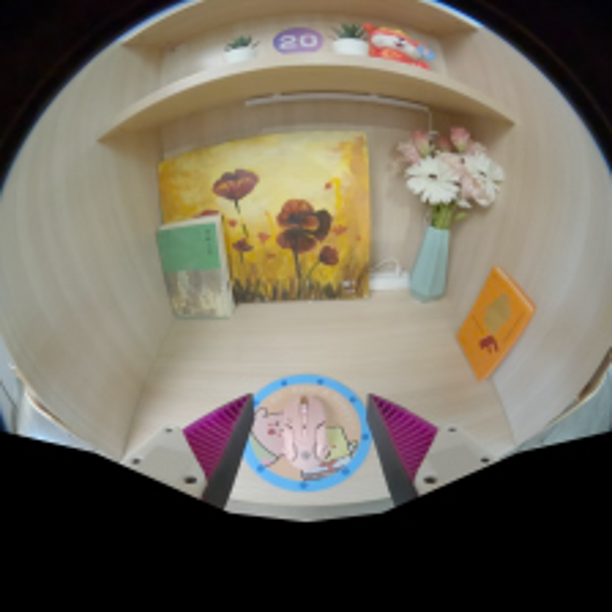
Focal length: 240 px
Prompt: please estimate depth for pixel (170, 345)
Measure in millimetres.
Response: The camera sees pixel (170, 345) at a depth of 504mm.

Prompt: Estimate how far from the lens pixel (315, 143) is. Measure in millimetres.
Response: Pixel (315, 143) is at a depth of 412mm.

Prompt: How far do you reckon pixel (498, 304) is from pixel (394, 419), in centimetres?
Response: The direct distance between pixel (498, 304) and pixel (394, 419) works out to 37.3cm.

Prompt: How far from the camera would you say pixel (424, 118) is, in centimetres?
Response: Pixel (424, 118) sits 37.9cm from the camera.

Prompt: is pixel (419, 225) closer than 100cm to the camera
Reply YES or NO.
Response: YES

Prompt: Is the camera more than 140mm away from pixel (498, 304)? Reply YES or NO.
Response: YES

